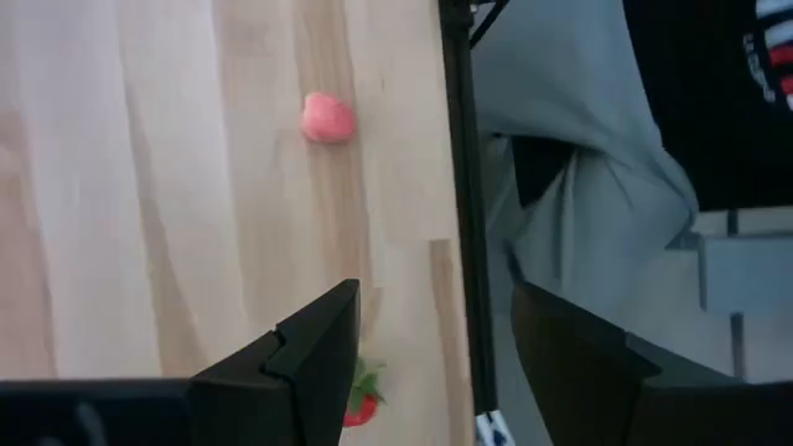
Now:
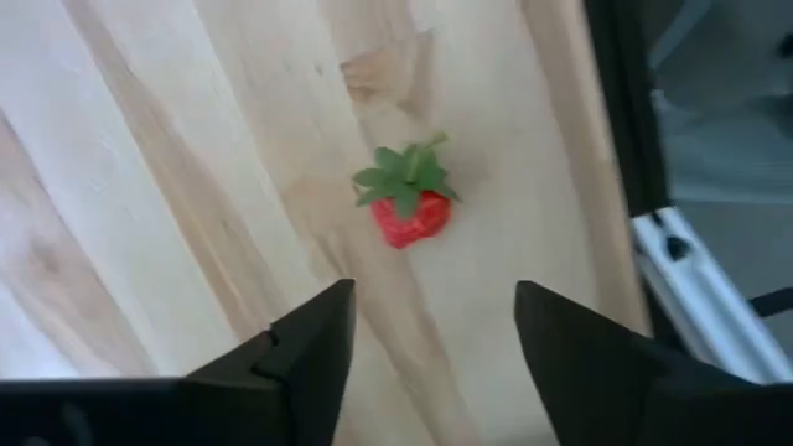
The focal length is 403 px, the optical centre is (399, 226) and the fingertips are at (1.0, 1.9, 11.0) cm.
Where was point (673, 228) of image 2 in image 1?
[497, 424]
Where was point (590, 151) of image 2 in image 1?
[457, 369]
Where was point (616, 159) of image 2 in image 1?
[472, 381]
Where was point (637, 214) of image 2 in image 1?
[479, 413]
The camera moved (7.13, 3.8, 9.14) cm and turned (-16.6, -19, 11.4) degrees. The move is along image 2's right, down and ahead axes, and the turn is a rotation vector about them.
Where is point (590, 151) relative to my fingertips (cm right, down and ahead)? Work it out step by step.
In image 1: (457, 369)
Lens distortion: small
With the camera's turn undone = (457, 369) rotated by (16.6, 19, -11.4) degrees = (616, 227)
Parallax in y = 227 - 151 = 76 px
Pixels from centre = 227 - 226 = 1 px
Depth = (focal length * move down - pixels from centre * move ahead) / parallax = (403 * 3.8 - 1 * 9.14) / 76 = (1531.4 - 9.14) / 76 = 1522.26 / 76 = 20.0 cm
Right of the camera = (x - centre x) * depth / focal length = (590 - 399) * 20.0 / 403 = 9.5 cm
Down from the camera = (y - centre y) * depth / focal length = (151 - 226) * 20.0 / 403 = -3.7 cm
From the fingertips = (right, down, depth) - fingertips = (9.5, -3.7, 20.0) - (1.0, 1.9, 11.0) = (8.5, -5.6, 9.0) cm
Between the fingers? no
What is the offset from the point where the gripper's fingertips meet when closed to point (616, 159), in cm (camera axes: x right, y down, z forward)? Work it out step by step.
In image 1: (472, 381)
Lens distortion: small
With the camera's turn undone = (472, 381) rotated by (16.6, 19, -11.4) degrees = (636, 236)
Parallax in y = 236 - 159 = 77 px
Pixels from centre = 236 - 226 = 10 px
Depth = (focal length * move down - pixels from centre * move ahead) / parallax = (403 * 3.8 - 10 * 9.14) / 77 = (1531.4 - 91.4) / 77 = 1440 / 77 = 18.7 cm
Right of the camera ~ 10.2 cm
Down from the camera ~ -3.2 cm
From the fingertips = (right, down, depth) - fingertips = (10.2, -3.2, 18.7) - (1.0, 1.9, 11.0) = (9.2, -5.1, 7.7) cm
Between the fingers? no
